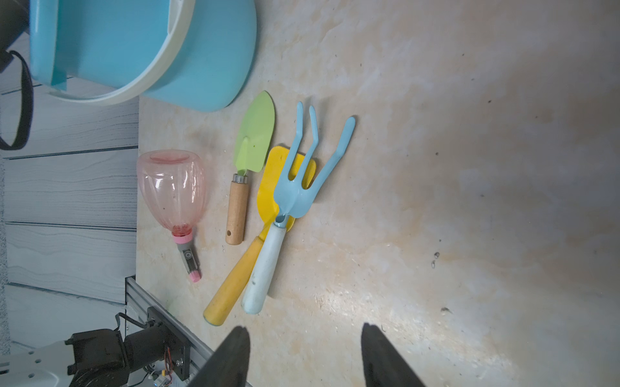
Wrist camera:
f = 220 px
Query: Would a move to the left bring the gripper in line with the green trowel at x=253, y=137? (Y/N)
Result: Y
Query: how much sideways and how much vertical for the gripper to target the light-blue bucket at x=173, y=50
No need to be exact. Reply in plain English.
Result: Just 12 centimeters left and 12 centimeters up.
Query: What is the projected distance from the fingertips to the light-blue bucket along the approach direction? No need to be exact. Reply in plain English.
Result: The light-blue bucket is 17 centimeters ahead.
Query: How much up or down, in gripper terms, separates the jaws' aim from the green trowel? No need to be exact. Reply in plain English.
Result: 4 centimeters up in the tool frame.
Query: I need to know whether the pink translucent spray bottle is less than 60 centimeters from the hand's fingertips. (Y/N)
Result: Y
